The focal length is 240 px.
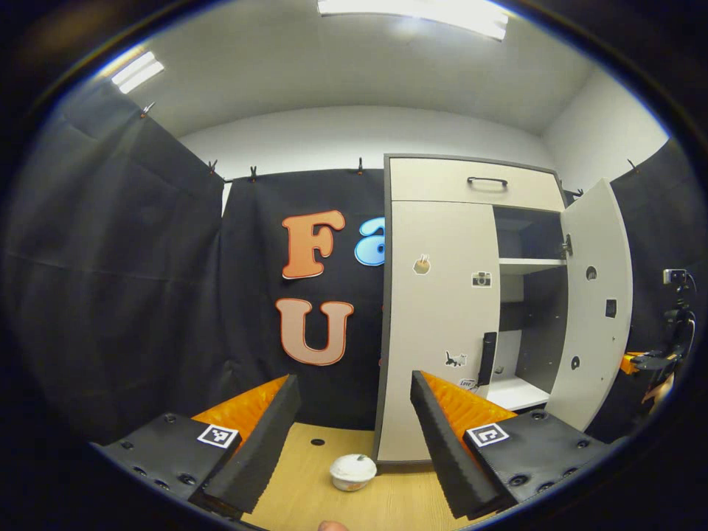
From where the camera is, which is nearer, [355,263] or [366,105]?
[355,263]

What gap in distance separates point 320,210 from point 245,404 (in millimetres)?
1078

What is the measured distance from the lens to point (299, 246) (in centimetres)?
107.7

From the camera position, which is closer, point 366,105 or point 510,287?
point 510,287

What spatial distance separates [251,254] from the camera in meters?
1.09

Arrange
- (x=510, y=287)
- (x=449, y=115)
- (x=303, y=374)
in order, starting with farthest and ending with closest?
(x=449, y=115) → (x=303, y=374) → (x=510, y=287)

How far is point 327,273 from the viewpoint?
103.7cm

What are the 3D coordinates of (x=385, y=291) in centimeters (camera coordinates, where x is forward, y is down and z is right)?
(52.7, 6.7, 7.1)

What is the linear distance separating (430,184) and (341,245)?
1.875ft

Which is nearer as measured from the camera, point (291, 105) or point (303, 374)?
point (303, 374)

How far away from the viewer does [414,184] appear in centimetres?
57.0

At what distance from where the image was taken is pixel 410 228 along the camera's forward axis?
54.6 cm

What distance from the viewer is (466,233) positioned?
520 mm

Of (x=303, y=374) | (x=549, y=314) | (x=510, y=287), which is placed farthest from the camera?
(x=303, y=374)

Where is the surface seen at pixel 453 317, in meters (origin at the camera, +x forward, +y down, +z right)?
(0.487, 0.132, 0.224)

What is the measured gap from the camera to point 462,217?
53.0cm

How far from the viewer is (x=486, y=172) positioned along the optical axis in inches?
21.42

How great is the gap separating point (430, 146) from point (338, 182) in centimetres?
110.9

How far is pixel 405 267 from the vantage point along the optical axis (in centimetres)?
52.9

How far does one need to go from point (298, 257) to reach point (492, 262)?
32.33 inches

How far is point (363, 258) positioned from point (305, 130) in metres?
1.74

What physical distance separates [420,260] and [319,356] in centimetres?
72.1

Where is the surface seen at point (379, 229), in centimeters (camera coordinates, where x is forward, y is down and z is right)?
(104.5, -18.3, 11.4)
